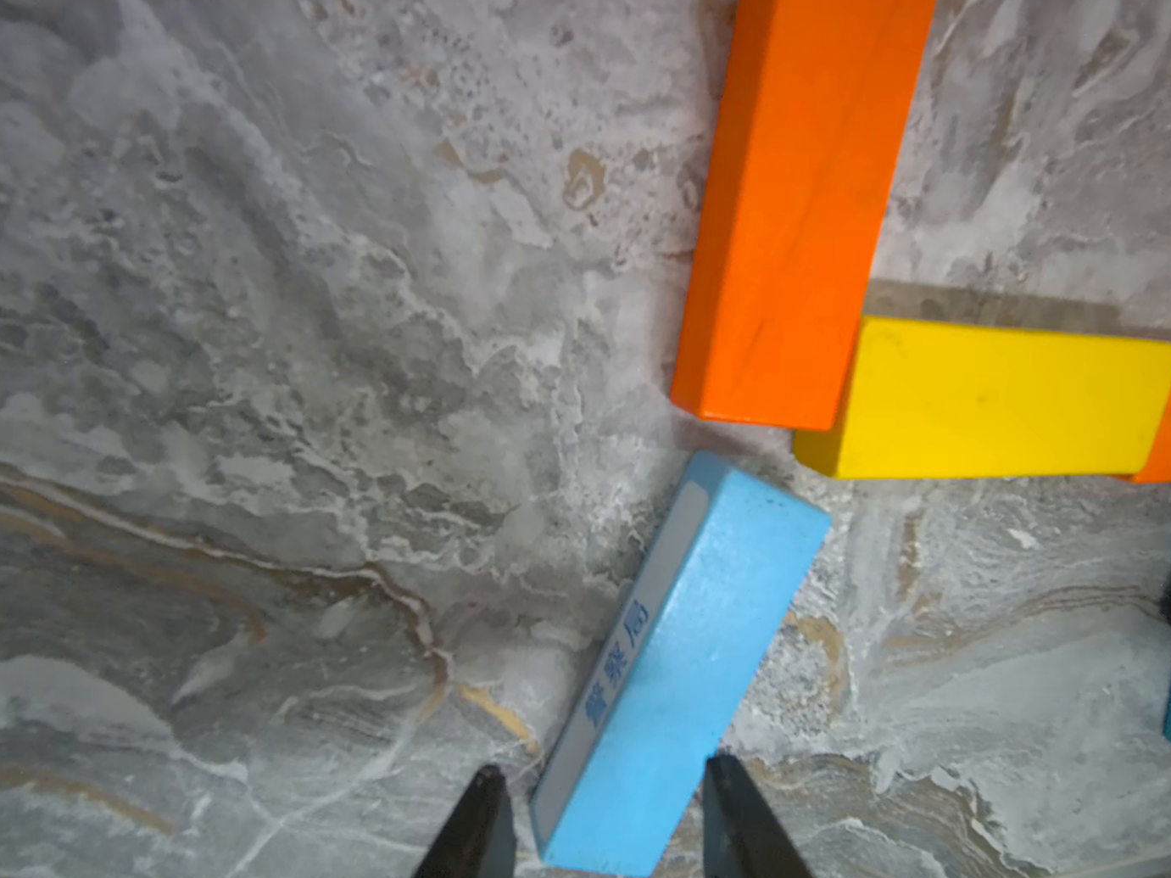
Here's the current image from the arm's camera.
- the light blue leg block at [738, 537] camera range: 109 mm.
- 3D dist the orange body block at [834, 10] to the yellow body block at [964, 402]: 71 mm.
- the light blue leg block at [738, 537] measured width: 31 mm.
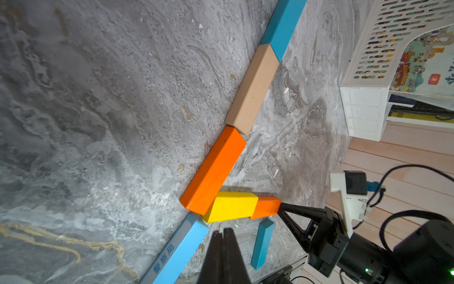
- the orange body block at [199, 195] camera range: 157 mm.
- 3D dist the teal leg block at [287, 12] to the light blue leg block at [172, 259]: 269 mm.
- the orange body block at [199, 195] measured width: 31 mm.
